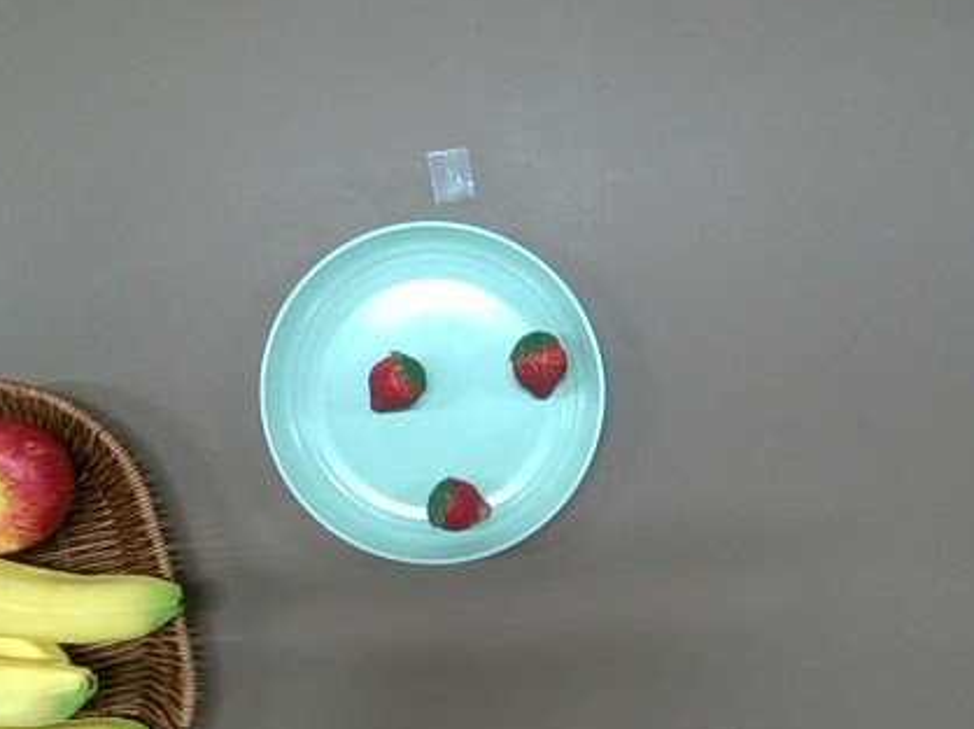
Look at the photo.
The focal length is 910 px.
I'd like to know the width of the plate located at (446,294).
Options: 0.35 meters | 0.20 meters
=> 0.20 meters
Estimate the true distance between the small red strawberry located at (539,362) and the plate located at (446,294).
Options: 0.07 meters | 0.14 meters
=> 0.07 meters
